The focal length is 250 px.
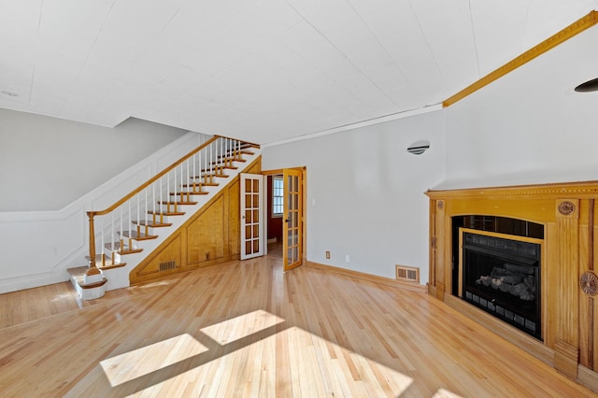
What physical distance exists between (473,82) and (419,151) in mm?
948

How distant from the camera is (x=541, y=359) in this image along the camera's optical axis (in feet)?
6.33

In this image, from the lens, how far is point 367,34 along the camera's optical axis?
6.04ft

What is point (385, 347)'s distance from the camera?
2.14 meters

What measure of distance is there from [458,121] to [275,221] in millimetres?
5476

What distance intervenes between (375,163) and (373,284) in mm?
1785

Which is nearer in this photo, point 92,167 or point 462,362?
point 462,362

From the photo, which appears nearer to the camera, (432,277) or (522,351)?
(522,351)

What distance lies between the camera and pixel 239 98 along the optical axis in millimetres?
2977

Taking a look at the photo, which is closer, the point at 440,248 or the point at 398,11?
the point at 398,11

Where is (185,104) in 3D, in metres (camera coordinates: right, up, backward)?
(-1.40, 1.17, -3.13)

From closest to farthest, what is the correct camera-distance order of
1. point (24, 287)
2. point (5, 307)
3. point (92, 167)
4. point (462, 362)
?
1. point (462, 362)
2. point (5, 307)
3. point (24, 287)
4. point (92, 167)

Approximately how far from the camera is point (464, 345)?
2.17 meters

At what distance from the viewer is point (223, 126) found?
405cm

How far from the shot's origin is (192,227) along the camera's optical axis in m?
4.47

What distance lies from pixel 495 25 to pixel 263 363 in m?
2.96

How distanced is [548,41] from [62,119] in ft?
19.1

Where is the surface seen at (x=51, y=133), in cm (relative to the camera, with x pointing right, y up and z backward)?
(-369, 98, -379)

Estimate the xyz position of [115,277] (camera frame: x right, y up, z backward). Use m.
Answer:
(-2.52, -1.08, -3.49)

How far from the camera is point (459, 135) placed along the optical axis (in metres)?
2.94

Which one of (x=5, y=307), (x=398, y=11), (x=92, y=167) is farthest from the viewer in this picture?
(x=92, y=167)

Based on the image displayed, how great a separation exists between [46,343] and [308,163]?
12.8ft

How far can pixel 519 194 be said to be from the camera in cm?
211
